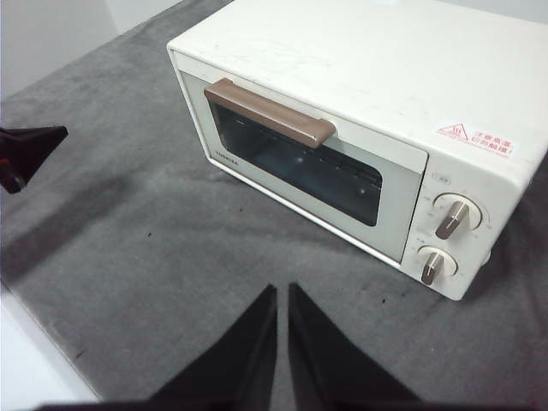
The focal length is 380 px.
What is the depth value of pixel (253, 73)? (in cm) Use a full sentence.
The distance between the lens and pixel (253, 73) is 36.4 cm.
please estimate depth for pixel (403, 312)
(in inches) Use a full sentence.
In this image, the depth of pixel (403, 312) is roughly 16.3 in.
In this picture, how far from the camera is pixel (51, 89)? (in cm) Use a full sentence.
Pixel (51, 89) has a depth from the camera of 76.5 cm.
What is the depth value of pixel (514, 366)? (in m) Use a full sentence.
Pixel (514, 366) appears at a camera distance of 0.369 m.
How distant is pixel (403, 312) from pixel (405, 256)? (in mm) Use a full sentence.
The estimated distance from pixel (403, 312) to pixel (405, 256) is 67 mm.
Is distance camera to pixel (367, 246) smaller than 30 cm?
no
